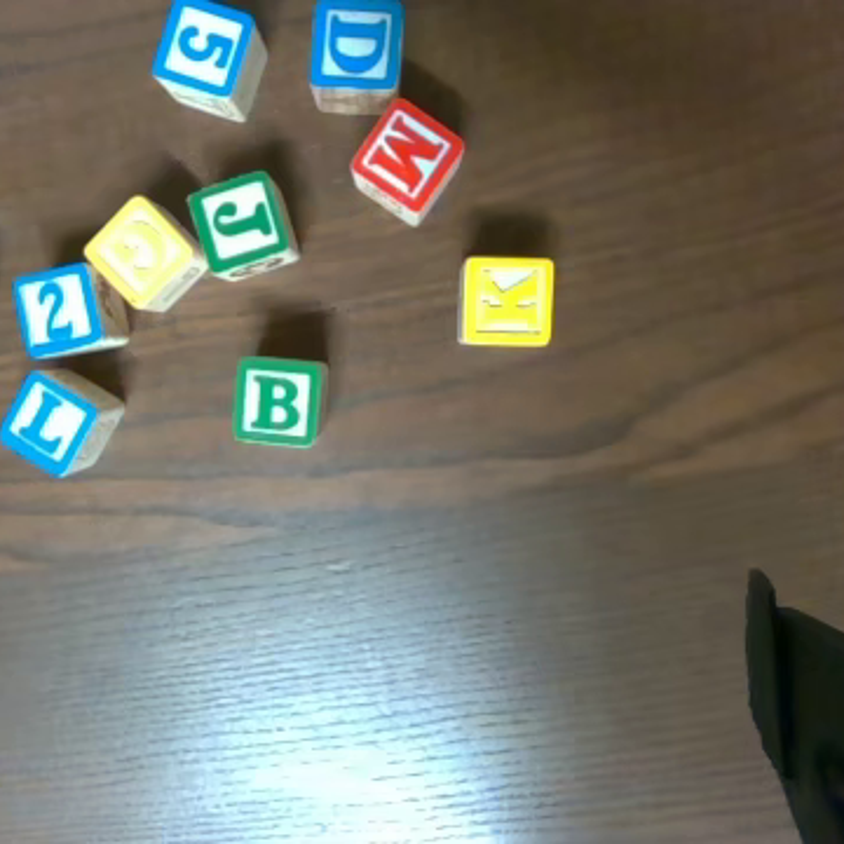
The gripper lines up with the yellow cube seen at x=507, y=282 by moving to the right.
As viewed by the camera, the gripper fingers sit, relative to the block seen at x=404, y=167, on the left.
